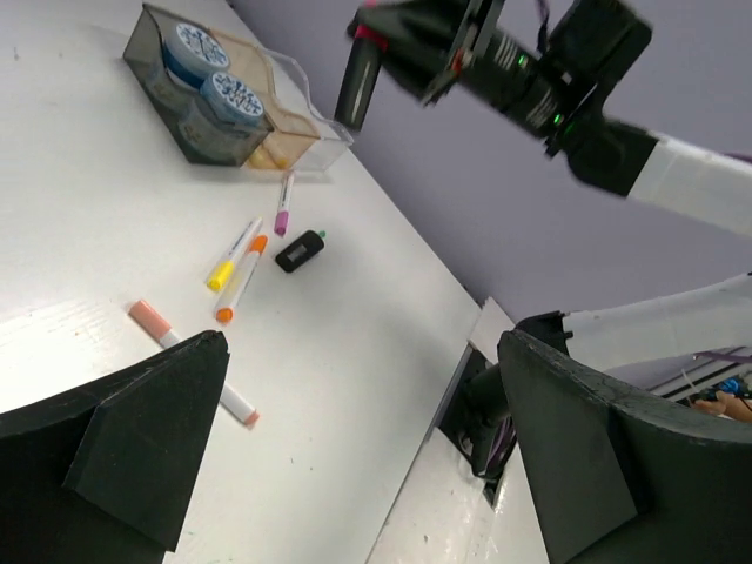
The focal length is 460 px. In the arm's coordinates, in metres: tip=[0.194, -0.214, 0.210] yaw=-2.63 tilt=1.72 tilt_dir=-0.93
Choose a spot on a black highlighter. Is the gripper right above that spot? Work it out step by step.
Black highlighter: at (309, 243)
Spot straight below the gripper: (122, 537)
Gap right in the image ≈ 0.067 m
Gap up in the image ≈ 0.323 m
Image right, in the arm's axes = (cos(yaw), sin(yaw)) = (cos(-2.63), sin(-2.63)) = (-0.872, -0.490)
Image up, in the arm's axes = (-sin(yaw), cos(yaw)) = (0.490, -0.872)
Move = gap right * image right + gap up * image up = 0.067 * (-0.872, -0.490) + 0.323 * (0.490, -0.872) = (0.100, -0.314) m
Goal = tip + move = (0.194, -0.214) + (0.100, -0.314) = (0.294, -0.528) m
Length of the move = sqrt(0.100^2 + (-0.314)^2) = 0.330 m
Lined up (within 0.02 m)? 0.330 >= 0.02, so no
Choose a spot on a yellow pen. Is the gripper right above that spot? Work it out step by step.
Yellow pen: at (223, 270)
Spot straight below the gripper: (122, 537)
Gap right in the image ≈ -0.007 m (as if seen from straight overhead; perspective puts the point's pixel right of the landing spot)
Gap up in the image ≈ 0.218 m
Image right, in the arm's axes = (cos(yaw), sin(yaw)) = (cos(-2.63), sin(-2.63)) = (-0.872, -0.490)
Image up, in the arm's axes = (-sin(yaw), cos(yaw)) = (0.490, -0.872)
Move = gap right * image right + gap up * image up = -0.007 * (-0.872, -0.490) + 0.218 * (0.490, -0.872) = (0.113, -0.187) m
Goal = tip + move = (0.194, -0.214) + (0.113, -0.187) = (0.307, -0.401) m
Length of the move = sqrt(0.113^2 + (-0.187)^2) = 0.218 m
Lined up (within 0.02 m)? 0.218 >= 0.02, so no
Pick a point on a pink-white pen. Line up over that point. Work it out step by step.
Pink-white pen: at (283, 212)
Spot straight below the gripper: (122, 537)
Gap right in the image ≈ 0.028 m
Gap up in the image ≈ 0.355 m
Image right, in the arm's axes = (cos(yaw), sin(yaw)) = (cos(-2.63), sin(-2.63)) = (-0.872, -0.490)
Image up, in the arm's axes = (-sin(yaw), cos(yaw)) = (0.490, -0.872)
Move = gap right * image right + gap up * image up = 0.028 * (-0.872, -0.490) + 0.355 * (0.490, -0.872) = (0.150, -0.323) m
Goal = tip + move = (0.194, -0.214) + (0.150, -0.323) = (0.344, -0.537) m
Length of the move = sqrt(0.150^2 + (-0.323)^2) = 0.356 m
Lined up before the move (within 0.02 m)? 0.356 >= 0.02, so no
